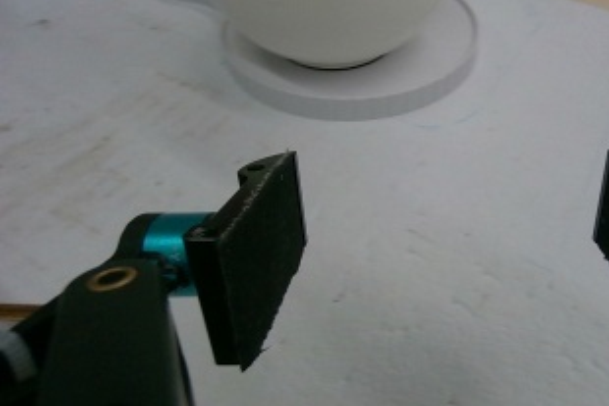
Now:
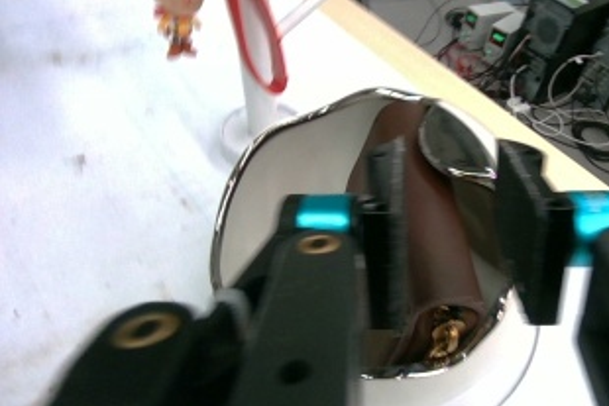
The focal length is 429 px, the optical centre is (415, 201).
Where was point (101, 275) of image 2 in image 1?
[105, 78]
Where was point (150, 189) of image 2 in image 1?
[117, 27]
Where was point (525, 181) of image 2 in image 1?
on the gripper
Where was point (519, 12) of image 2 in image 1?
out of view
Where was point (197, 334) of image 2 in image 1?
on the gripper
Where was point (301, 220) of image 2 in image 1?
on the gripper
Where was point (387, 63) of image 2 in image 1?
out of view
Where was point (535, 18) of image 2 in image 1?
out of view
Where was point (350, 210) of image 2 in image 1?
on the gripper
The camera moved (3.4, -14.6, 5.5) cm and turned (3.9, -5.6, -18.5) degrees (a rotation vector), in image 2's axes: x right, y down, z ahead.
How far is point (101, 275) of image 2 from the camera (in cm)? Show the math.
Same point in image 1: (105, 78)
Lens distortion: small
Without the rotation = (105, 78) rotated by (-3.9, 5.6, 18.5) degrees = (215, 37)
Parallax in y = 37 - 275 = -238 px
Pixels from centre = 37 - 201 = -164 px
Depth = (focal length * move down - pixels from centre * move ahead) / parallax = (429 * (-14.6) - (-164) * 5.5) / (-238) = (-6263.4 - (-902)) / (-238) = -5361.4 / (-238) = 22.5 cm
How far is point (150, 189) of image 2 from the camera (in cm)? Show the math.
Same point in image 1: (117, 27)
Lens distortion: small
Without the rotation = (117, 27) rotated by (-3.9, 5.6, 18.5) degrees = (241, -4)
Parallax in y = -4 - 189 = -193 px
Pixels from centre = -4 - 201 = -205 px
Depth = (focal length * move down - pixels from centre * move ahead) / parallax = (429 * (-14.6) - (-205) * 5.5) / (-193) = (-6263.4 - (-1127.5)) / (-193) = -5135.9 / (-193) = 26.6 cm
